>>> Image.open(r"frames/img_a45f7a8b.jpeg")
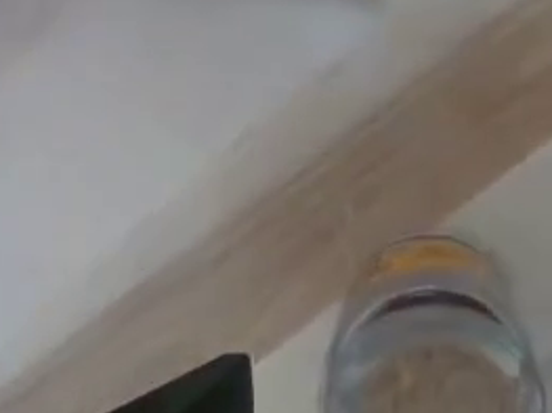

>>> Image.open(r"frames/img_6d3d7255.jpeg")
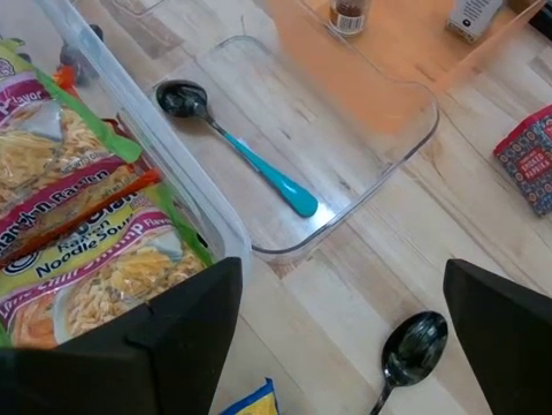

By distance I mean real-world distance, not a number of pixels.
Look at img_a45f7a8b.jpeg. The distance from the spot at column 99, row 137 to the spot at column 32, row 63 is two centimetres.
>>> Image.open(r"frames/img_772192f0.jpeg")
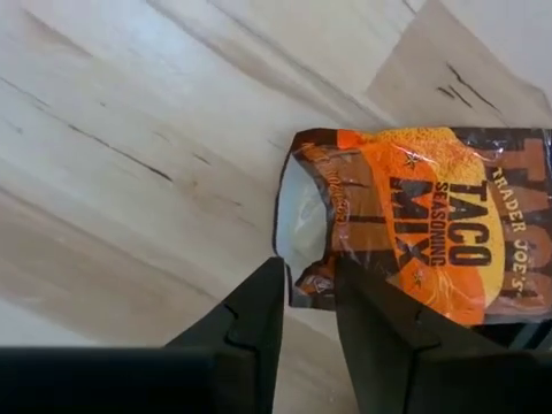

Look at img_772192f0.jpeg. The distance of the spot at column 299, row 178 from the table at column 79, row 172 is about eight centimetres.
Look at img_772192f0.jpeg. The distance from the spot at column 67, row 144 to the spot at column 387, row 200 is eleven centimetres.
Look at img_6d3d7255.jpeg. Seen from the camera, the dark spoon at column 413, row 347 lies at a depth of twenty-eight centimetres.
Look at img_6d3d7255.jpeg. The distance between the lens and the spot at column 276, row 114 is thirty-eight centimetres.
